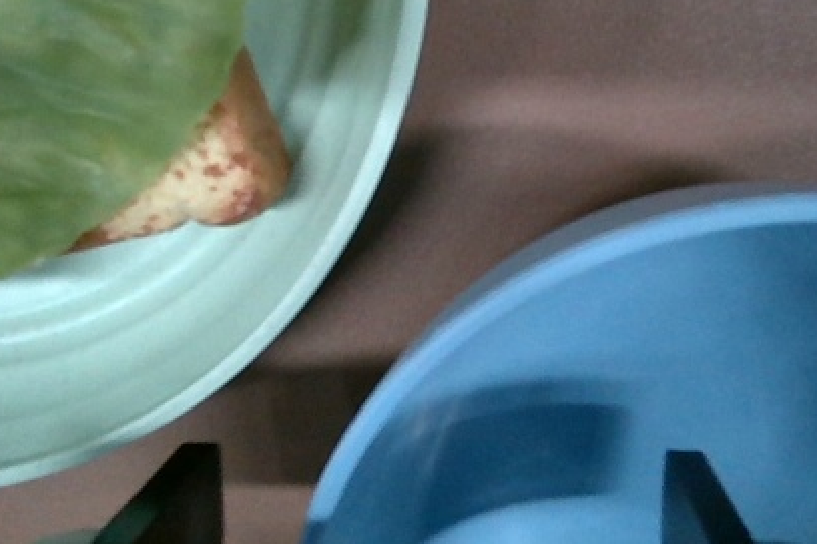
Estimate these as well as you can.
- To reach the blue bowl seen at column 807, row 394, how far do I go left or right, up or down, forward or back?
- 7.2 cm to the right, then 2.5 cm up, then 1.0 cm back
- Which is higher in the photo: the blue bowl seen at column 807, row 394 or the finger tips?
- the blue bowl seen at column 807, row 394
